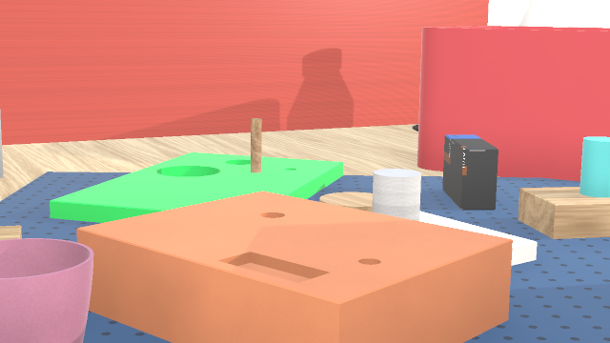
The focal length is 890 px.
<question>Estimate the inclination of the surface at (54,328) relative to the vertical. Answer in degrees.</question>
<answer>10°</answer>
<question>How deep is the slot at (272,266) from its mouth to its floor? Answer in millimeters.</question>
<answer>4 mm</answer>
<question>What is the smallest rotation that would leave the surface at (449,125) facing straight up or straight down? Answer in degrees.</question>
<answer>90°</answer>
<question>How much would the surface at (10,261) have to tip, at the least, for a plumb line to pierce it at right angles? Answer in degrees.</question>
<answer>84°</answer>
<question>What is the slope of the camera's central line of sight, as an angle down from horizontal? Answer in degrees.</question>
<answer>10°</answer>
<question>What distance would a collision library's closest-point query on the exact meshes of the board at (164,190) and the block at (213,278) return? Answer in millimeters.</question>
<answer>39 mm</answer>
